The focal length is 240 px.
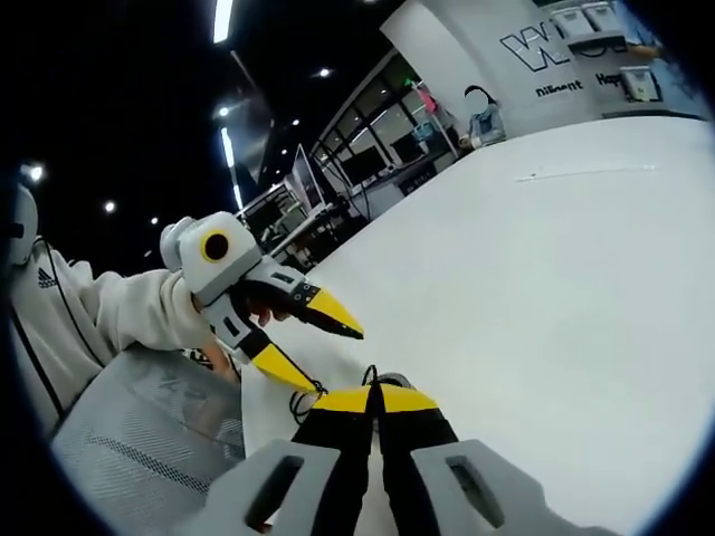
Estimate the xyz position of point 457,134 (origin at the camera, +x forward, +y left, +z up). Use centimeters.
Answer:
(202.3, -93.1, 145.3)

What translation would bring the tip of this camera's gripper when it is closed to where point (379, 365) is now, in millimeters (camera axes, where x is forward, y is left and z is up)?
(66, -6, -16)

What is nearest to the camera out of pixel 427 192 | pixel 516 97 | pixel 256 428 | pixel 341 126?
pixel 256 428

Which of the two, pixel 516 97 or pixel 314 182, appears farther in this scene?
pixel 516 97

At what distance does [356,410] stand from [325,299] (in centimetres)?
10.6

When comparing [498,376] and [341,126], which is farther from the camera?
[341,126]

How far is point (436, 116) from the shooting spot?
1968mm

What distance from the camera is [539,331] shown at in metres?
0.124

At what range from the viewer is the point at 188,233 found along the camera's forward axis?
155 millimetres

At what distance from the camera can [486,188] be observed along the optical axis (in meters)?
0.410

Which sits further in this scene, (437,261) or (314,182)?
(314,182)

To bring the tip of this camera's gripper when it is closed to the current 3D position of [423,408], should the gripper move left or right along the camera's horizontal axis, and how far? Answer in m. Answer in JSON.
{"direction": "right", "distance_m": 0.018}

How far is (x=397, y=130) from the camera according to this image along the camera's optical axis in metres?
3.296

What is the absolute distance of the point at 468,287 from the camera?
0.687 feet

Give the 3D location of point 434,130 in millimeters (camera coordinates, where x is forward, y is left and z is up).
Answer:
(2113, -704, 1536)

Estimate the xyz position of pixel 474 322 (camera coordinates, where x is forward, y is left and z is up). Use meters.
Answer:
(0.170, -0.083, -0.038)

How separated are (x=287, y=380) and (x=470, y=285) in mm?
177

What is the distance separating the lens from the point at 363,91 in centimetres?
307.6

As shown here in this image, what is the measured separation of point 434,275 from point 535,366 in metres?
0.168

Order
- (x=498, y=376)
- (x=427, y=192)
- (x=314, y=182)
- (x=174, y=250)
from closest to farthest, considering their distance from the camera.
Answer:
(x=498, y=376) → (x=174, y=250) → (x=427, y=192) → (x=314, y=182)

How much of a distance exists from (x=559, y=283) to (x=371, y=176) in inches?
106.89

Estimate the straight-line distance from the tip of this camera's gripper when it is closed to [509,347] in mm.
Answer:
91

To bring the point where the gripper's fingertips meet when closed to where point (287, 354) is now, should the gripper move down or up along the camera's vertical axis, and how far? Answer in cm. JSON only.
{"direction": "down", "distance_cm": 5.0}

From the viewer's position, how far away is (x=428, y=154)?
6.805ft

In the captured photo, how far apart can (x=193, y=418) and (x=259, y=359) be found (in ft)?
0.608

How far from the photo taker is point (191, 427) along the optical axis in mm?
173

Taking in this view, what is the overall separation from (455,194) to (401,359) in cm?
43.0
